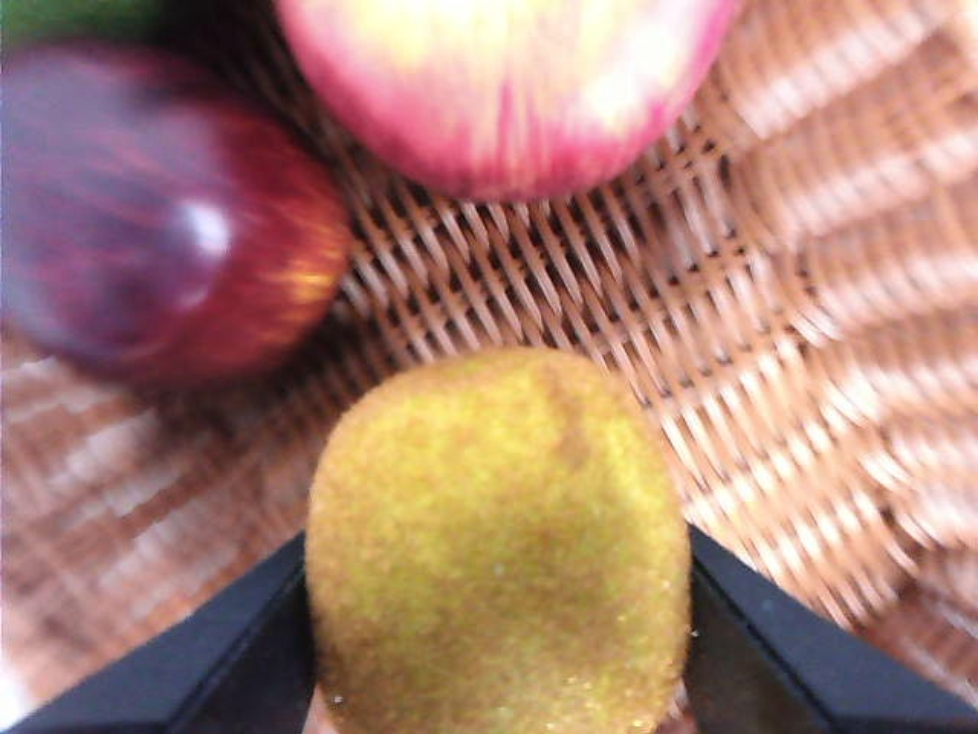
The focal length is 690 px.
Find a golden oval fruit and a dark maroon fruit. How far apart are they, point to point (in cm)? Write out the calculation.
Golden oval fruit: at (498, 534), depth ≈ 8.4 cm
Dark maroon fruit: at (155, 231), depth ≈ 10.5 cm
Difference in the image plane ≈ 6.6 cm
Depth difference = 10.5 - 8.4 = 2.1 cm
Total distance = sqrt(difference in the image plane^2 + depth difference^2) = sqrt(6.6^2 + 2.1^2) = 6.9 cm
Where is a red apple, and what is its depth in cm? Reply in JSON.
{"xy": [505, 78], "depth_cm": 8.7}
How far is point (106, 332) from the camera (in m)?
0.11
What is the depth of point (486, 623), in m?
0.08
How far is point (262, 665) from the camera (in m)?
0.09
